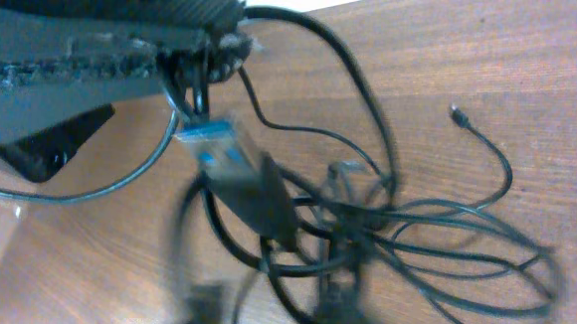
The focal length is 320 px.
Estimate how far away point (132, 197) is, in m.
0.528
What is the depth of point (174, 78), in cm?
7.8
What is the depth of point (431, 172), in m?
0.296
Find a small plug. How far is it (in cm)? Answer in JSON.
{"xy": [461, 119], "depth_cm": 29.8}
